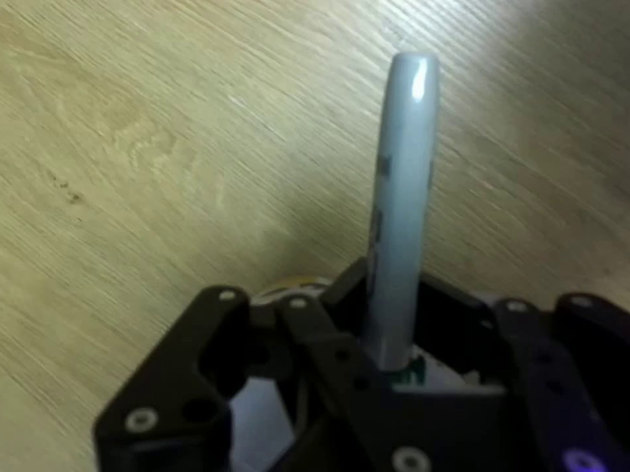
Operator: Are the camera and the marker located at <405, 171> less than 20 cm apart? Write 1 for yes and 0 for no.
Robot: 1
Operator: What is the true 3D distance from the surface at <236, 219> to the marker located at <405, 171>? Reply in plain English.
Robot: The 3D distance between the surface at <236, 219> and the marker located at <405, 171> comes to 17.4 cm.
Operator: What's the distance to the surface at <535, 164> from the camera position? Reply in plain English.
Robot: In this image, the depth of the surface at <535, 164> is roughly 27.2 cm.
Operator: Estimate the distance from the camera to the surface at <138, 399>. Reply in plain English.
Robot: In this image, the depth of the surface at <138, 399> is roughly 8.8 cm.
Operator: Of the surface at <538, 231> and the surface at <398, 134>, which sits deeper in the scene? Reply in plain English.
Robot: Of the surface at <538, 231> and the surface at <398, 134>, the more distant from the viewpoint is the surface at <538, 231>.
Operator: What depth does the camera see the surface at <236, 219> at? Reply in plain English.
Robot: The z-distance from the camera to the surface at <236, 219> is 28.9 cm.
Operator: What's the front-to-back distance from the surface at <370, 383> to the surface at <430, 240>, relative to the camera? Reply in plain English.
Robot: Along the depth axis, the surface at <430, 240> lies beyond the surface at <370, 383> by 19.4 cm.
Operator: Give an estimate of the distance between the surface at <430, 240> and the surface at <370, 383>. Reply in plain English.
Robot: A straight line from the surface at <430, 240> to the surface at <370, 383> would be 20.4 cm long.
